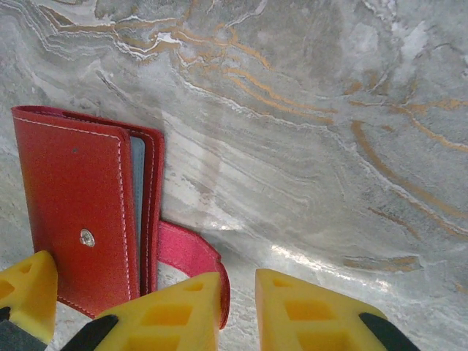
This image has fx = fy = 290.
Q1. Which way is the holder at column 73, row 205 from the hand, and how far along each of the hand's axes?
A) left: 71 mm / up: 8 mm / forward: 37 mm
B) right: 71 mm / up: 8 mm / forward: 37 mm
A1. A) left: 71 mm / up: 8 mm / forward: 37 mm

